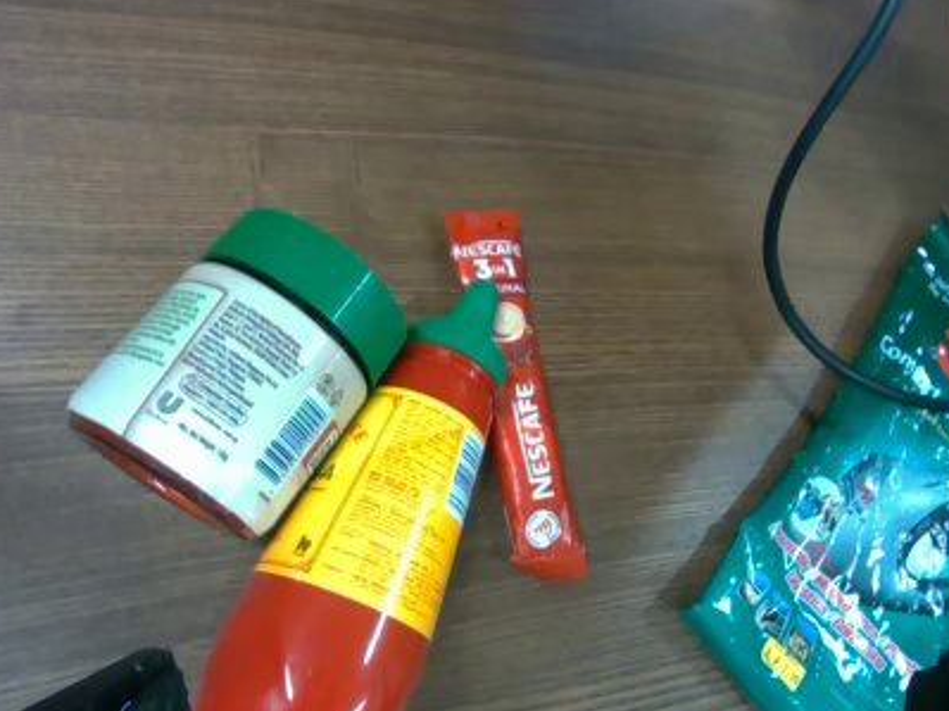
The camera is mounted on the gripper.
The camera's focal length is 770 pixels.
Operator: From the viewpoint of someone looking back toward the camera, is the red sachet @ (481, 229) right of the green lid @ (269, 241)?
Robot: no
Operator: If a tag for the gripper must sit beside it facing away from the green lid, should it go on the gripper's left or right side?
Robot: right
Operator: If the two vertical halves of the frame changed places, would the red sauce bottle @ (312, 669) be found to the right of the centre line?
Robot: yes
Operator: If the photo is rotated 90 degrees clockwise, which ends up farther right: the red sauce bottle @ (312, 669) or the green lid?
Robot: the green lid
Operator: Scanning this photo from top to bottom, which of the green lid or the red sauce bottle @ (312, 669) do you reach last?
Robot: the red sauce bottle
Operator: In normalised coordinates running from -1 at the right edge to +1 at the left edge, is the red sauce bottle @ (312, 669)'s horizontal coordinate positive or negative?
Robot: positive
